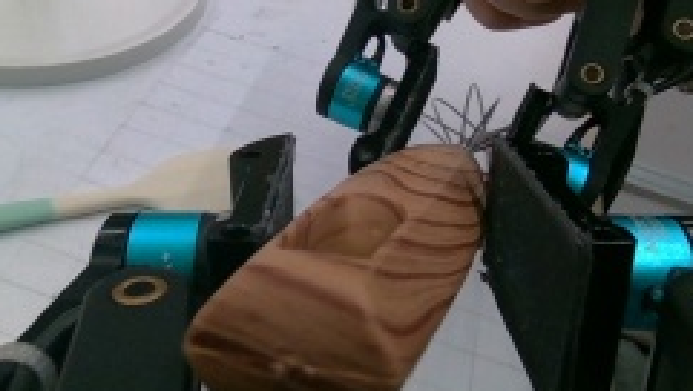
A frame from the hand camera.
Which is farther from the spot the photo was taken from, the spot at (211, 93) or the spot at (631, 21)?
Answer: The spot at (211, 93).
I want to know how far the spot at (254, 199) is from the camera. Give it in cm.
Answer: About 9.0 centimeters.
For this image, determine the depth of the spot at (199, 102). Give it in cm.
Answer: About 33.1 centimeters.
